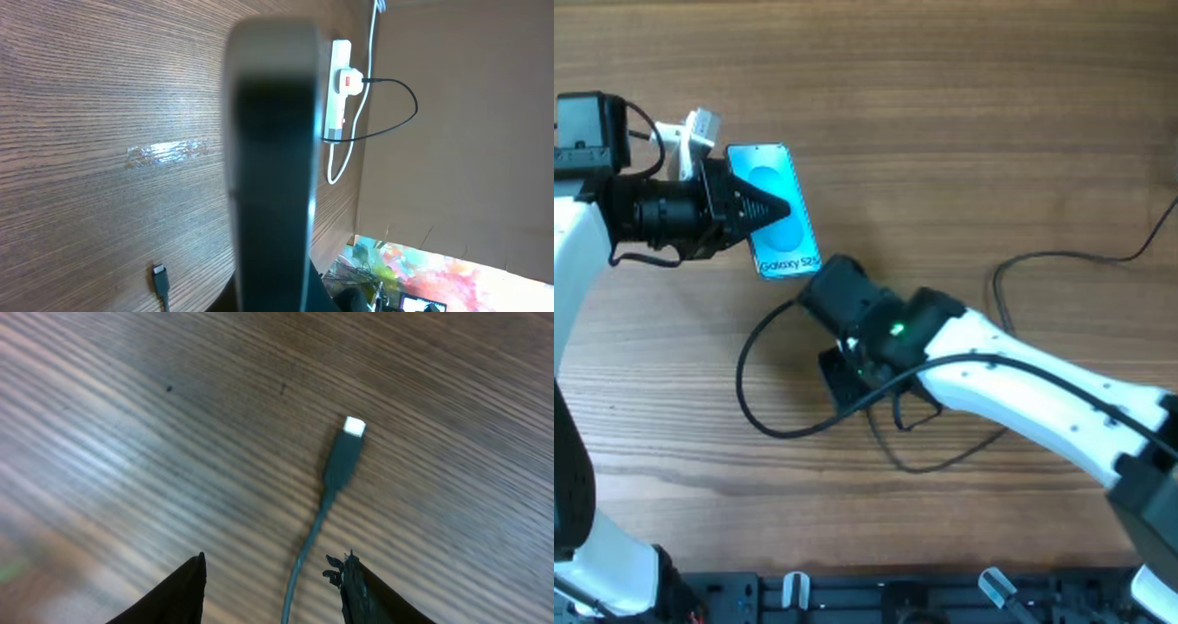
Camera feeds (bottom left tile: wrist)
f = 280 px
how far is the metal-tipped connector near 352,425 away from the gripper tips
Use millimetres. 68 mm away.
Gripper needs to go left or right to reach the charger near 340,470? Right, that's it.
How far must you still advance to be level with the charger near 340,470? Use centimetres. Something like 4.3 cm.
